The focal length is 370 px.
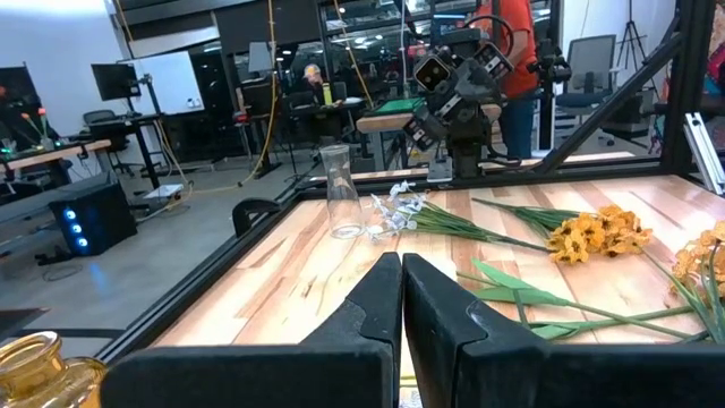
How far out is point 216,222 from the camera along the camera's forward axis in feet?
11.833

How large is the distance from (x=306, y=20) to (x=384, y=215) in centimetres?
492.5

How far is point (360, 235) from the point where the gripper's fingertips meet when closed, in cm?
50.0

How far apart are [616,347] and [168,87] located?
237.78 inches

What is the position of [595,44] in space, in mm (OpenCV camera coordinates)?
(2517, -1789, 3988)

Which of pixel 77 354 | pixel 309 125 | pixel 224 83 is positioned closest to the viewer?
pixel 77 354

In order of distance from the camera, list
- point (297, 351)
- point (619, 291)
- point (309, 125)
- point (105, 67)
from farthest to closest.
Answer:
point (309, 125), point (105, 67), point (619, 291), point (297, 351)

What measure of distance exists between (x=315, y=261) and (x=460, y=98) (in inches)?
12.89

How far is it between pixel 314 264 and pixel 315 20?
503.2cm

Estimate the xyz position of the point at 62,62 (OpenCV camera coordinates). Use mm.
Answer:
(-3864, -1844, 4624)

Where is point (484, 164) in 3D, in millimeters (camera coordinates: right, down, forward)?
(261, -95, 811)

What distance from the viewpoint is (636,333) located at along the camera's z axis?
0.322m

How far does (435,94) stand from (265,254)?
371 millimetres

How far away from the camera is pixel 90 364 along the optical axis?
0.227 metres

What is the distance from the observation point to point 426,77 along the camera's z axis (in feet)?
1.893

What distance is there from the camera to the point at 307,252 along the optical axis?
57.4cm

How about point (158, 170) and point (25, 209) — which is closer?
point (25, 209)

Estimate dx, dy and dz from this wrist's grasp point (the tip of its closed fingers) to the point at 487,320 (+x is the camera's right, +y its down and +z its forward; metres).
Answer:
(0.012, 0.001, -0.044)

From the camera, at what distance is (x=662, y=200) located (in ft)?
1.863

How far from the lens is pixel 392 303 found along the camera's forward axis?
73 millimetres

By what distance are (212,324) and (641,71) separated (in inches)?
30.41

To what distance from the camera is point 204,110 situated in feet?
17.484

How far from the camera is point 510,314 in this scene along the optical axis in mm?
368

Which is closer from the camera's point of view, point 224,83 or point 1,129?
point 1,129

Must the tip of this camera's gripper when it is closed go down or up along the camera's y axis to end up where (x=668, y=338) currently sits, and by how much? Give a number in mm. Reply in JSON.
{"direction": "down", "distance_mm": 93}

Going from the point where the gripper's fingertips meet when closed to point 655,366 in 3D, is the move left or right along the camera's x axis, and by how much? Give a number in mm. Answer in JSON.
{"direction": "right", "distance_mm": 18}

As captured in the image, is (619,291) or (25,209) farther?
(25,209)
